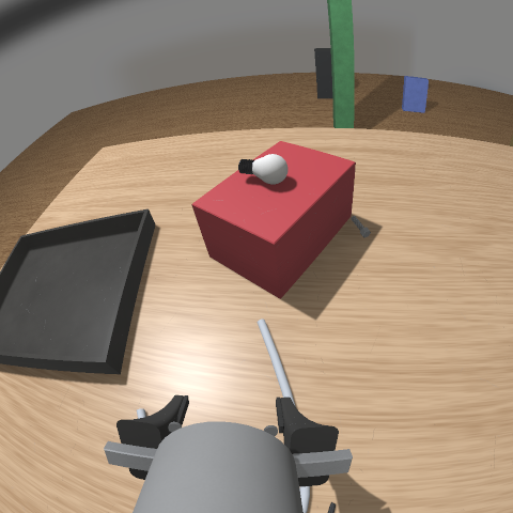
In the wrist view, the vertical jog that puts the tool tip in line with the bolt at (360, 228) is 8.3 centimetres up.
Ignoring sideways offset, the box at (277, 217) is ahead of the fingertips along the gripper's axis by 10.0 centimetres.
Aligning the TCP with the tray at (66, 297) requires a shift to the left.
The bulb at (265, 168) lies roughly 18.1 centimetres from the fingertips.
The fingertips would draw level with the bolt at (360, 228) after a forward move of 17.0 centimetres.
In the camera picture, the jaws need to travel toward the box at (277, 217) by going up.
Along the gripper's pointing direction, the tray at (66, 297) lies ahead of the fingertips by 15.5 centimetres.
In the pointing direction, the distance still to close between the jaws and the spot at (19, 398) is 6.2 centimetres.
